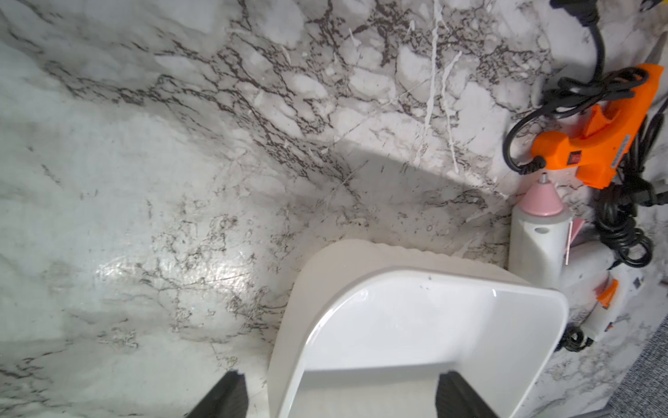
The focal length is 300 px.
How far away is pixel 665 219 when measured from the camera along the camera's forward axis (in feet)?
1.30

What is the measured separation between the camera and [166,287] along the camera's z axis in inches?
6.86

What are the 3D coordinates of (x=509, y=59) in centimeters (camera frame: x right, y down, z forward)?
(12.4, -9.9, 21.1)

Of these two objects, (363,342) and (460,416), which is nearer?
(460,416)

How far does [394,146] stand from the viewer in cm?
19.9

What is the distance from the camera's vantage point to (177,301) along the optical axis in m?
0.18

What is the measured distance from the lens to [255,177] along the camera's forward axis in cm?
17.2

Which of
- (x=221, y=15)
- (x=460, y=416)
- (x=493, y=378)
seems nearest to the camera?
(x=460, y=416)

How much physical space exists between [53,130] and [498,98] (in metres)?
0.26

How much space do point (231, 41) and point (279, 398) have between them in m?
0.18

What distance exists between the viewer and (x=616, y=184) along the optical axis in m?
0.30

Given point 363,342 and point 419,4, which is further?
point 363,342

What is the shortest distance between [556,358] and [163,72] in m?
0.56

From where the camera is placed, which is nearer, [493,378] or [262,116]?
[262,116]

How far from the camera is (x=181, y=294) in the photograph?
0.588 ft

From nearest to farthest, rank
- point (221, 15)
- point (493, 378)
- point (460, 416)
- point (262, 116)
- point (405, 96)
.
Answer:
point (460, 416), point (221, 15), point (262, 116), point (405, 96), point (493, 378)

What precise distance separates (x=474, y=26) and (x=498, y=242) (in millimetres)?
176

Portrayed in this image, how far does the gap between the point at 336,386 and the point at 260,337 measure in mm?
83

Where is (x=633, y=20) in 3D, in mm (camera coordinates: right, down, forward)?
(247, -146, 244)

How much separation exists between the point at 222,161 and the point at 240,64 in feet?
0.16

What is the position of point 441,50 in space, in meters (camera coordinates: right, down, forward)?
(0.068, -0.093, 0.188)

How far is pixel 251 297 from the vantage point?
197mm

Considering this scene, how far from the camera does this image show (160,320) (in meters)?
0.18
